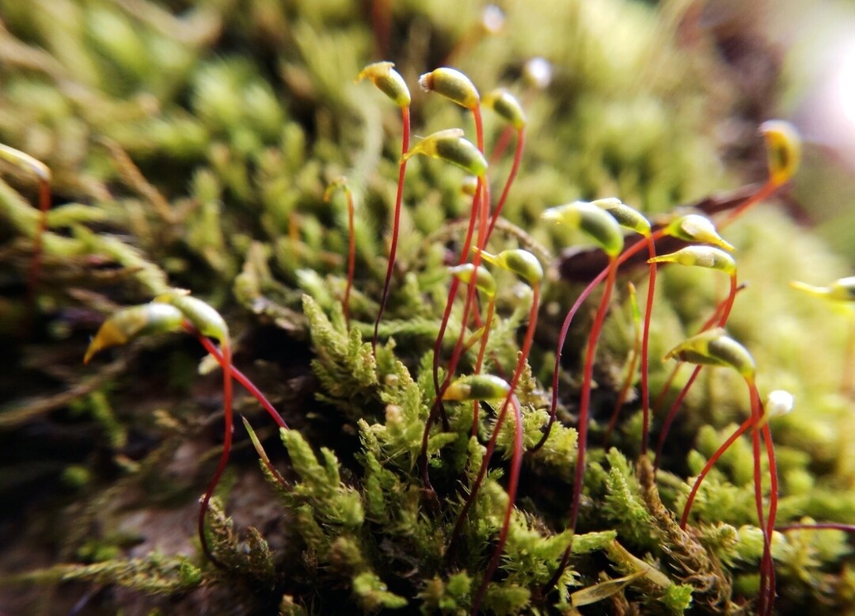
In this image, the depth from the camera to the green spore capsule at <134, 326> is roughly 1.6 centimetres.
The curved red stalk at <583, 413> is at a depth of 1.9 centimetres.
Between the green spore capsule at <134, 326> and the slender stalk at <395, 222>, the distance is 1.1 centimetres.
